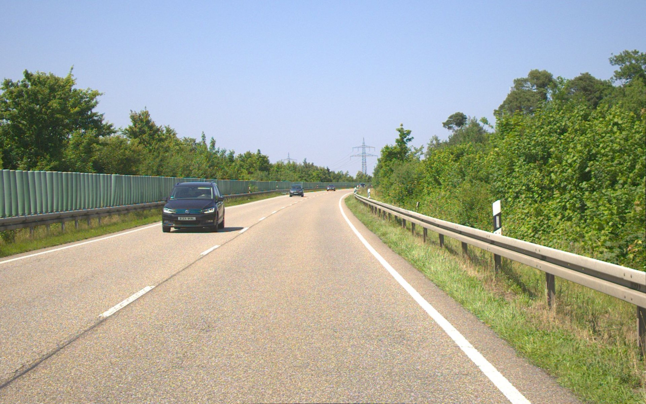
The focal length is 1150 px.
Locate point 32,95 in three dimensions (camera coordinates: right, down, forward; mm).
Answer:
(-12172, -4281, 48732)

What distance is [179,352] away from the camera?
34.3 ft

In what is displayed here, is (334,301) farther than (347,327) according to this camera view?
Yes

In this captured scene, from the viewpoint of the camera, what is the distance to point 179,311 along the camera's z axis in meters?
13.7

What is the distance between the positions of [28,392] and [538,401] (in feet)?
12.1

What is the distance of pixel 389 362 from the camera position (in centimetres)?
992

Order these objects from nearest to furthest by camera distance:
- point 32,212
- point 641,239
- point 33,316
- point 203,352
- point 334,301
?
point 203,352 → point 33,316 → point 334,301 → point 641,239 → point 32,212

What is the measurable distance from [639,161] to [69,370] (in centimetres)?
1911

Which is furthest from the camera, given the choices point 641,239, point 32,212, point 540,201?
point 32,212

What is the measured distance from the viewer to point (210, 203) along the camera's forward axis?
128 ft

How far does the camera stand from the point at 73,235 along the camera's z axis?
3161 centimetres

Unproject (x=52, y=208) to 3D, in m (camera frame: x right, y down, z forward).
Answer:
(-7.71, 0.31, 33.13)

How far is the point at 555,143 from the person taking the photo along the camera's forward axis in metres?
30.6

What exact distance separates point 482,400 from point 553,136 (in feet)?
80.8

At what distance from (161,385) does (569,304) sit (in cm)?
694

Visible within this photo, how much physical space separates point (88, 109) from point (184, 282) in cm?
3836

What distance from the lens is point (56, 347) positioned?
1065cm

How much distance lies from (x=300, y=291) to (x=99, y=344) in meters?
5.90

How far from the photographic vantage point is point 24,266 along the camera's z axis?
21.5 m

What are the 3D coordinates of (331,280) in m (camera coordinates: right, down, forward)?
(0.17, 1.30, 18.16)

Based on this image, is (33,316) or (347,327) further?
(33,316)

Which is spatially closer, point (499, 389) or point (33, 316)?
point (499, 389)

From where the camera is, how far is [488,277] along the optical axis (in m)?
18.5
